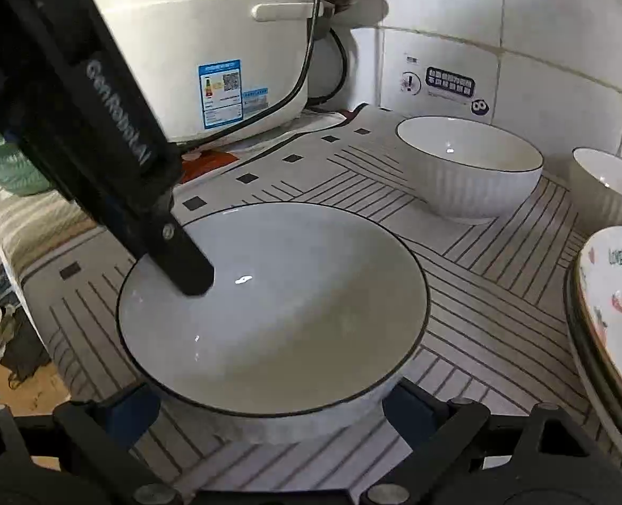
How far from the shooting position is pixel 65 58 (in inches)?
3.44

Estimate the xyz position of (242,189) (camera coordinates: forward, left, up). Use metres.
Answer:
(0.340, 0.058, 0.054)

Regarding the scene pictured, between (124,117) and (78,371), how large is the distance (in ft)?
0.461

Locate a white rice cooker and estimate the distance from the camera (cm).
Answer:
(196, 46), 32.7 cm

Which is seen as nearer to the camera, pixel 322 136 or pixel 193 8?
pixel 193 8

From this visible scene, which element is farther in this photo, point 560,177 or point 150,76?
point 560,177

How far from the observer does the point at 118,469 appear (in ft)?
0.185

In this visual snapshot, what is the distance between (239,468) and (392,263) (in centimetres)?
9.9

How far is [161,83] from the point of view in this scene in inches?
13.27

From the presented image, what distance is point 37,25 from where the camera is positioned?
7.6cm

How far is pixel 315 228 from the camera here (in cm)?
18.3

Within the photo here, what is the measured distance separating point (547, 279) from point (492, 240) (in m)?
0.052

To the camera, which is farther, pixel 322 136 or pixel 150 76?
pixel 322 136

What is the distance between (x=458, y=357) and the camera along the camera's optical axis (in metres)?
0.183

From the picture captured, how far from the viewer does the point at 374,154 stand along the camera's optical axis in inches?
15.59

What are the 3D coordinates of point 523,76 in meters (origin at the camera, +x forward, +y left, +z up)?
(0.354, -0.228, 0.189)

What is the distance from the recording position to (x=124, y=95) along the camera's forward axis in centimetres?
10.9

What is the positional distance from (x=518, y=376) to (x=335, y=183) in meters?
0.225
